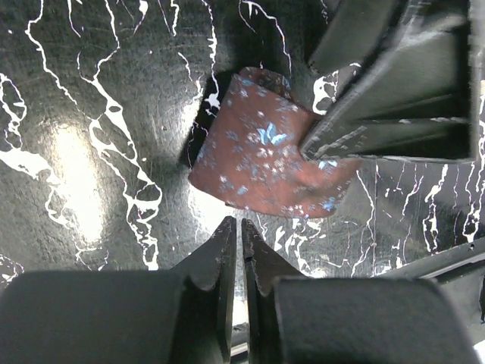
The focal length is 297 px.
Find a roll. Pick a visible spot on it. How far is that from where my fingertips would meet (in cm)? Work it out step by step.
Where the fingertips would meet: at (239, 223), depth ≈ 14.9 cm
Roll: at (258, 155), depth ≈ 16.3 cm
Forward = object depth − fingertip depth = 16.3 − 14.9 = 1.4 cm
Right of the fingertips ≈ 1.0 cm
Down from the fingertips ≈ -3.5 cm
Distance = √(forward² + right² + down²) = √(1.4² + 1.0² + (-3.5)²) = 3.9 cm
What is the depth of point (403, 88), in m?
0.120
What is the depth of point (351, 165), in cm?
17.8
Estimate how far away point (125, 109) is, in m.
0.194
